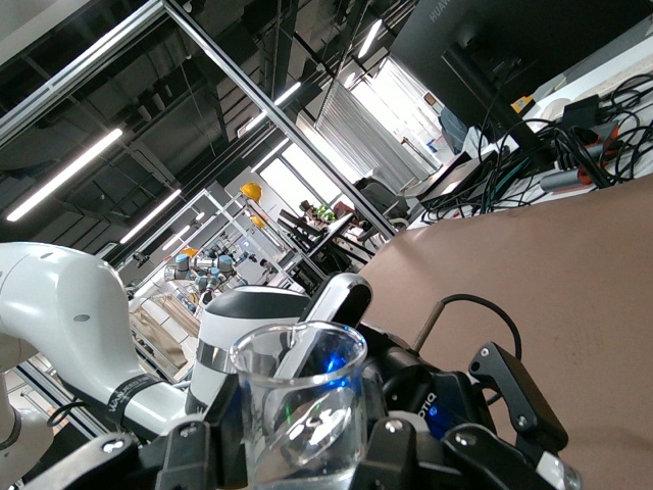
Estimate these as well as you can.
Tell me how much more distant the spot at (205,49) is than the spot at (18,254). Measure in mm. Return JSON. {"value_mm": 888}
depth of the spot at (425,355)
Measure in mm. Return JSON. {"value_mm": 587}
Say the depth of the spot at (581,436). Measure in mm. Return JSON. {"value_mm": 306}
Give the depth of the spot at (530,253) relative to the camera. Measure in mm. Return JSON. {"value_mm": 590}
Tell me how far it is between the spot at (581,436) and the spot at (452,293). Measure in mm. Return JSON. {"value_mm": 385}
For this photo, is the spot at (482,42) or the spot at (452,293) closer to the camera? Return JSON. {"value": "spot at (452,293)"}
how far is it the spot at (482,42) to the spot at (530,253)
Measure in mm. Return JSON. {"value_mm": 506}
